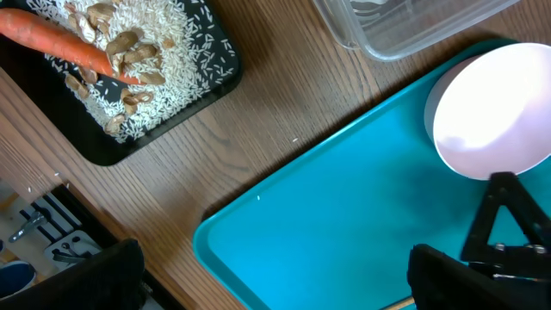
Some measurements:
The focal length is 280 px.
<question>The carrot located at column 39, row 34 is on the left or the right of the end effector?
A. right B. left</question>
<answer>B</answer>
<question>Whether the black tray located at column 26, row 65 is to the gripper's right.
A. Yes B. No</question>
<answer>B</answer>
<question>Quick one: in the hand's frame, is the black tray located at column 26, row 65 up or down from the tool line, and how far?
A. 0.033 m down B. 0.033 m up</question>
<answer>B</answer>
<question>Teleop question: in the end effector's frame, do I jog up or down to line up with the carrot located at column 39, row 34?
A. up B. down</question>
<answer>A</answer>
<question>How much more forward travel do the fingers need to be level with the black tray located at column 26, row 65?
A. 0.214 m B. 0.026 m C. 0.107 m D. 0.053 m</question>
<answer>A</answer>
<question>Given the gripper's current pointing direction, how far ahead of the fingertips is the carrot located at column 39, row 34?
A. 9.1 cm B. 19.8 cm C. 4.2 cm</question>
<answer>B</answer>
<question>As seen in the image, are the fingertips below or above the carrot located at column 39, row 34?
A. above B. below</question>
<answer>B</answer>
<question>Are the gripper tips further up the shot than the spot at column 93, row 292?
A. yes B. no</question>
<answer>A</answer>
